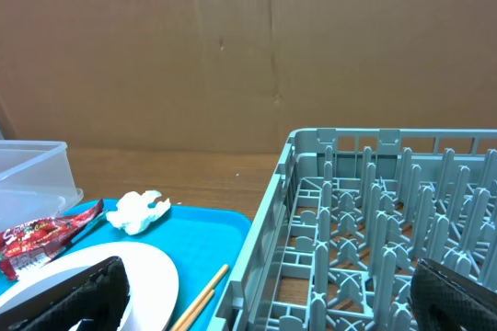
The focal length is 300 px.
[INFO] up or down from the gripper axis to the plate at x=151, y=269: Down
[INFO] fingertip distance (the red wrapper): 397 mm
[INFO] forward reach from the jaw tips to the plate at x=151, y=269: 177 mm
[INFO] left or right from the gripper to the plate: Left
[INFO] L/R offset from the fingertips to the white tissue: Left by 184 mm
